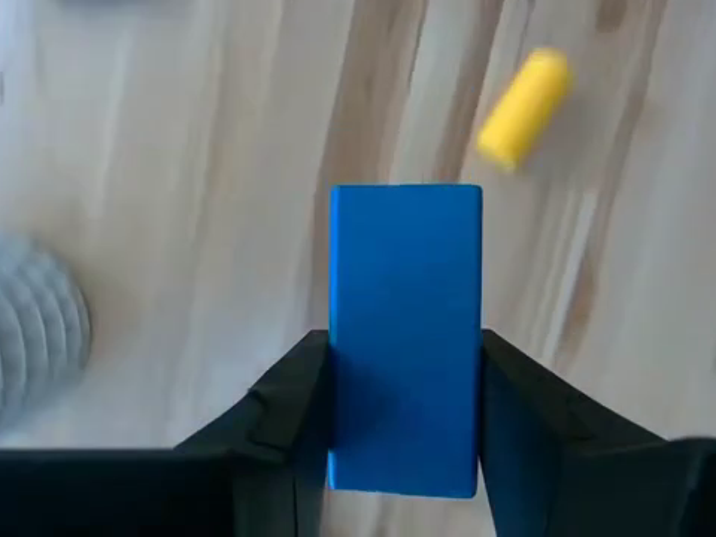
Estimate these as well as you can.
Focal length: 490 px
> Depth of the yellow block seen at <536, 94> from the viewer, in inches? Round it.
11 inches
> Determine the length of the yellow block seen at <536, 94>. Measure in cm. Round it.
7 centimeters
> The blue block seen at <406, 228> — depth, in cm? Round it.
9 centimeters
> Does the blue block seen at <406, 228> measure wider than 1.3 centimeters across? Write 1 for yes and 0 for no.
1
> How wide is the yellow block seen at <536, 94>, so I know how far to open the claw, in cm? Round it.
3 centimeters
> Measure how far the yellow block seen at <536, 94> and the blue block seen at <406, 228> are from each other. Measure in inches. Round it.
9 inches
